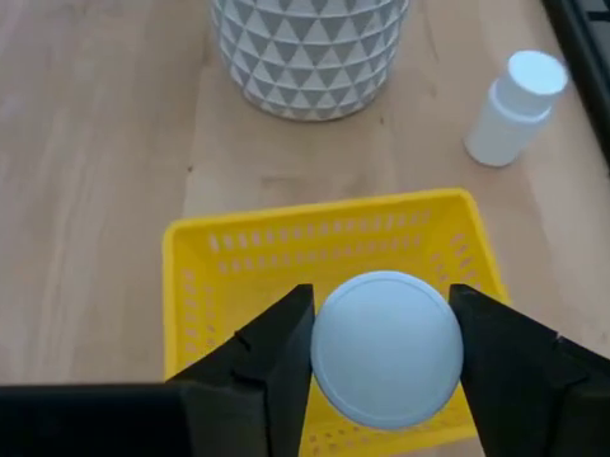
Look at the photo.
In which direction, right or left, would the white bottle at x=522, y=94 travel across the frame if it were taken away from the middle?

right

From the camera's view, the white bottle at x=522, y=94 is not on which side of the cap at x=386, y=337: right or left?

left

